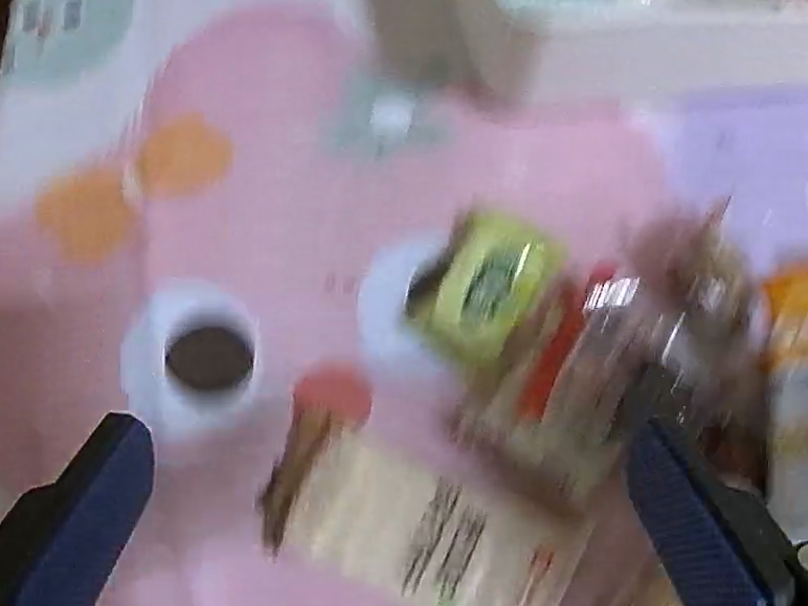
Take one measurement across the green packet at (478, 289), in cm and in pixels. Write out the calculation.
Actual size ≈ 7.1 cm
Opposite edges: (437, 346), (527, 223)
Size in pixels = √((527 - 437)² + (346 - 223)²) = 152 px
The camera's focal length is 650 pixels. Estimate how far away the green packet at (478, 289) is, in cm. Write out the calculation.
Depth = focal length · actual size / size in pixels = 650 · 7.1 / 152 = 30.4 cm
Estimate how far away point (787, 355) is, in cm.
23.6
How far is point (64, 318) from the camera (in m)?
0.291
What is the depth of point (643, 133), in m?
0.336
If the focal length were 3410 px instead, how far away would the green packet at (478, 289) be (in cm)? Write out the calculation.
Depth = focal length · actual size / size in pixels = 3410 · 7.1 / 152 = 159.3 cm
